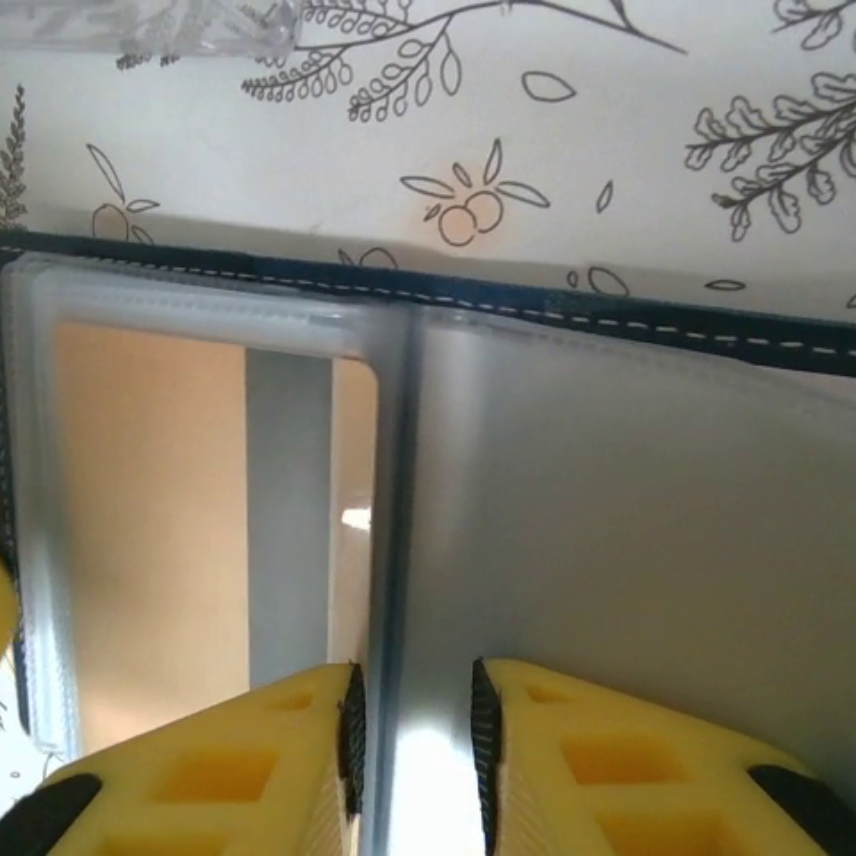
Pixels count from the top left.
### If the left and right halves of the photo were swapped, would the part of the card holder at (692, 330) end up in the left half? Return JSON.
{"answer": "yes"}

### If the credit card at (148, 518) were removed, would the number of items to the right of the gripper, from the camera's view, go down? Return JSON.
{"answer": "no"}

